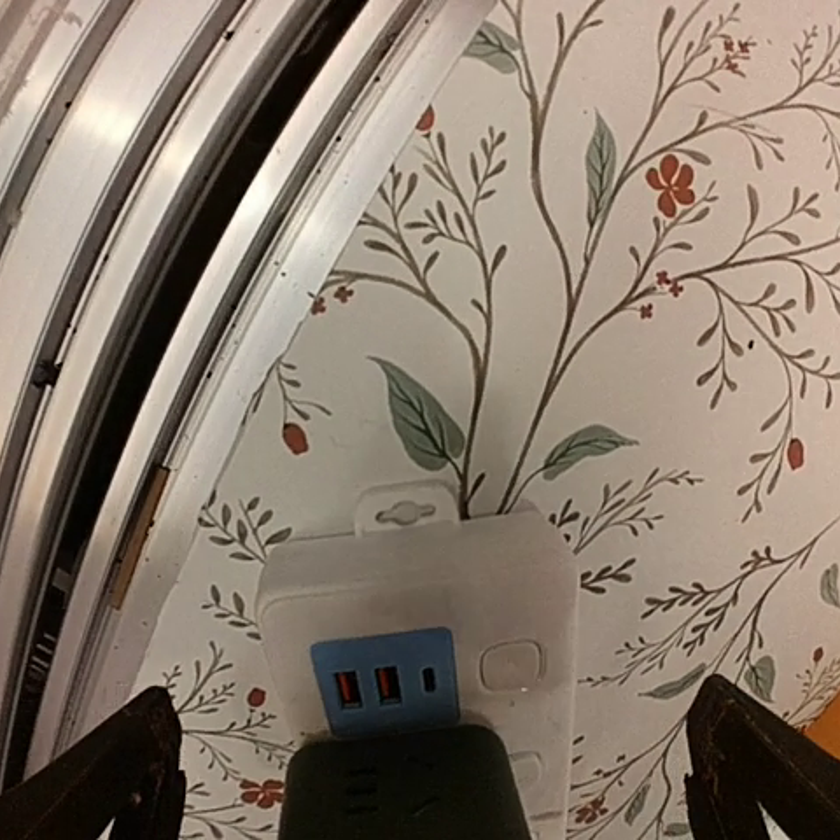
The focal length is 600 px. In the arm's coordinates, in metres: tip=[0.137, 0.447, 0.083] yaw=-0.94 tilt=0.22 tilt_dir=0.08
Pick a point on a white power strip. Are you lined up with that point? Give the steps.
White power strip: at (394, 585)
Spot straight below the gripper: (411, 606)
Error right in the image: about -0.003 m
Error up in the image: about 0.006 m
Image right, in the arm's axes = (cos(yaw), sin(yaw)) = (cos(-0.94), sin(-0.94)) = (0.590, -0.808)
Image up, in the arm's axes = (-sin(yaw), cos(yaw)) = (0.808, 0.590)
Move = error right * image right + error up * image up = -0.003 * (0.590, -0.808) + 0.006 * (0.808, 0.590) = (0.003, 0.006) m
New position = tip + move = (0.137, 0.447) + (0.003, 0.006) = (0.140, 0.453) m
Length of the move = sqrt(0.003^2 + 0.006^2) = 0.007 m
Lined up (within 0.02 m)? 0.007 < 0.02, so yes
